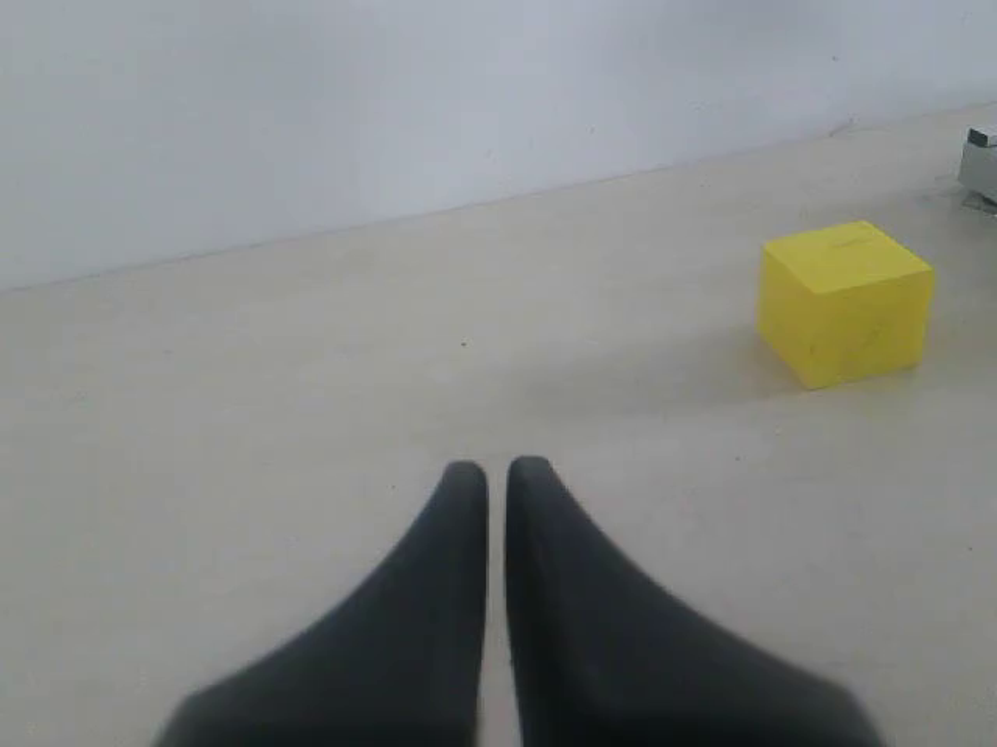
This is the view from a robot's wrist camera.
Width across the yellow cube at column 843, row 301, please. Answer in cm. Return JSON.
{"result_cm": 9.0}

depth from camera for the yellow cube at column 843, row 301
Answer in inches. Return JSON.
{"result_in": 14.4}

